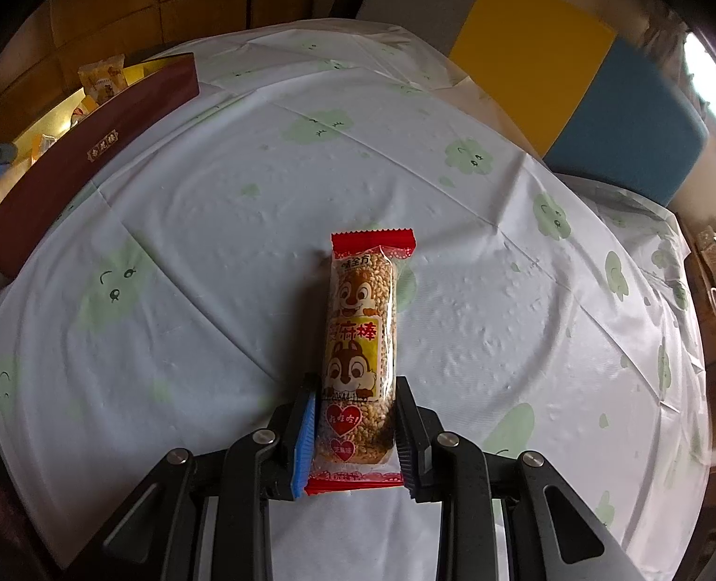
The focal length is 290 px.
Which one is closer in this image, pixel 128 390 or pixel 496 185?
pixel 128 390

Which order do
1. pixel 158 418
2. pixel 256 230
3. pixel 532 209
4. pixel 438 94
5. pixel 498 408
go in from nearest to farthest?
pixel 158 418 < pixel 498 408 < pixel 256 230 < pixel 532 209 < pixel 438 94

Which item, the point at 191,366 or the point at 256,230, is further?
the point at 256,230

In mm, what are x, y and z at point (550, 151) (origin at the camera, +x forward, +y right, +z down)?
(592, 522, -388)

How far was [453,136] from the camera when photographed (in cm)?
24.5

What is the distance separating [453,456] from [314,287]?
10.2cm

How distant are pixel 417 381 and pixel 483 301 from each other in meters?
0.07

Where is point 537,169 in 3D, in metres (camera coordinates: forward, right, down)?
(0.255, 0.199, -0.138)

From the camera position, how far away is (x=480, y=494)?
0.05m

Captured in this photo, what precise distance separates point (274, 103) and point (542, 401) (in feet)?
1.04

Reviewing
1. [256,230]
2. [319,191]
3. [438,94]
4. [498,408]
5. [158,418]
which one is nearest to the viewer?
[158,418]

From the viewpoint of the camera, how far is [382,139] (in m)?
0.22

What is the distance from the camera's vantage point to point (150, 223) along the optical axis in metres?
0.14

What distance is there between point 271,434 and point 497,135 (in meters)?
0.35

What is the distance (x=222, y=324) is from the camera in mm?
125

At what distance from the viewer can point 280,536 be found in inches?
3.33

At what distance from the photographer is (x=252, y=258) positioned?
0.474 ft

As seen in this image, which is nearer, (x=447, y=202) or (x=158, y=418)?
(x=158, y=418)

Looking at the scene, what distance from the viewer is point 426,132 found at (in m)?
0.24

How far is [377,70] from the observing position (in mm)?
403

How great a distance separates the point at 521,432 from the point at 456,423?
4.3 centimetres

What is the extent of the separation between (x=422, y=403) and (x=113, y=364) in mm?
155

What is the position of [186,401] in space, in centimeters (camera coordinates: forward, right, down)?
(10.5, -7.6, 4.8)
